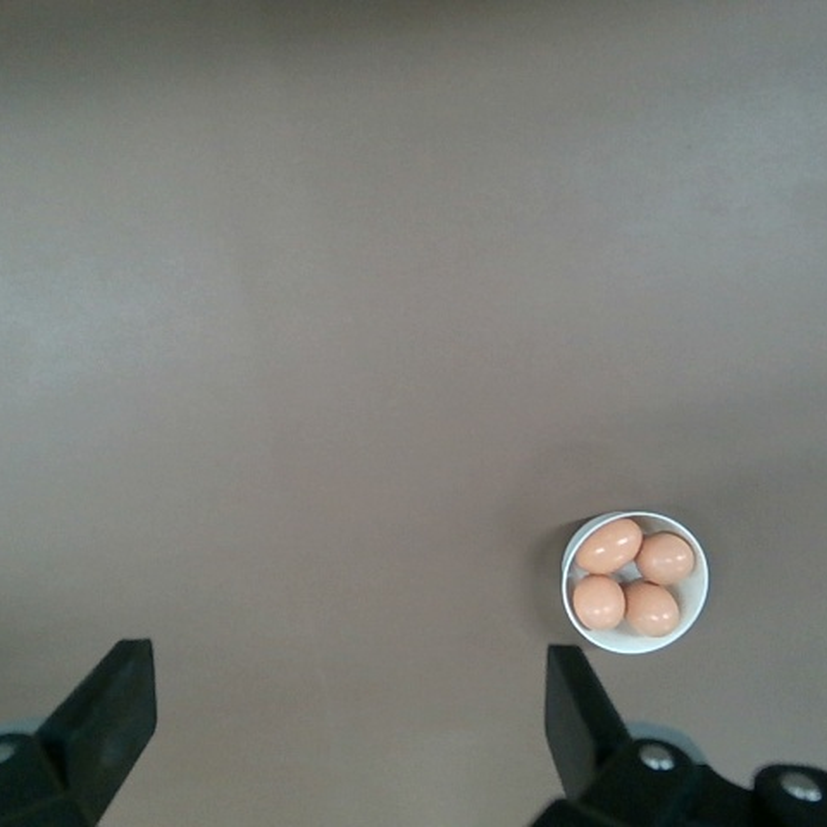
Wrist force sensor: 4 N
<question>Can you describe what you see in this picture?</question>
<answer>A small white bowl holding four brown eggs sits on a plain greyish-brown surface, with two black gripper fingers at the bottom edge.</answer>
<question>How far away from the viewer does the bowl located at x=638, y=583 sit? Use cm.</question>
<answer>55.2 centimetres</answer>
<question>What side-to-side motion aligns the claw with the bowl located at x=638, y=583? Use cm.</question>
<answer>right: 21.2 centimetres</answer>
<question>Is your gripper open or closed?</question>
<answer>Open</answer>
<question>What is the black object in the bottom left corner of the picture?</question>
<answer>One of your gripper fingers</answer>
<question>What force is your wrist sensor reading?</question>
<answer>4 N</answer>
